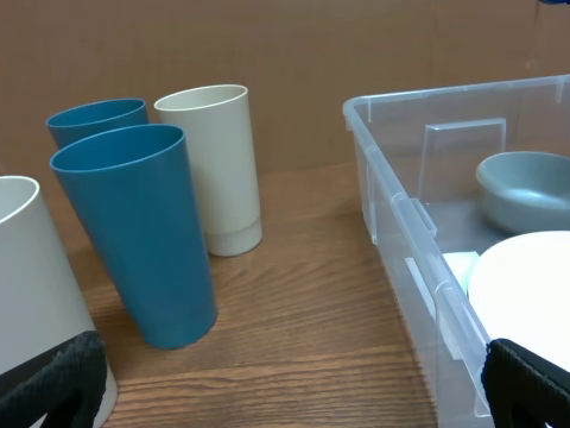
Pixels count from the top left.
what depth is the point at (175,257) at
(Unit: cm) No need to be exact. Answer: Approximately 28 centimetres
how far the point at (494,150) from the point at (340,240)
(Unit: cm) No need to be exact. Answer: Approximately 21 centimetres
Along the viewing direction, how far away is the point at (333,322) in cm? No need to be exact. Answer: Approximately 33 centimetres
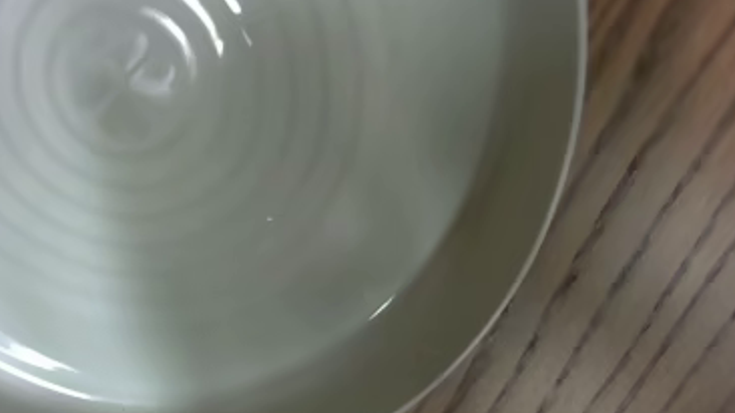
what depth is the point at (95,111) at
(Unit: cm) No need to be exact. Answer: Approximately 14 centimetres
how far the point at (422,197) from the point at (364,5)
(Unit: cm) No need to be exact. Answer: Approximately 4 centimetres
Along the viewing direction, how far away is the point at (364,5) in cm? No need to be exact. Answer: Approximately 14 centimetres
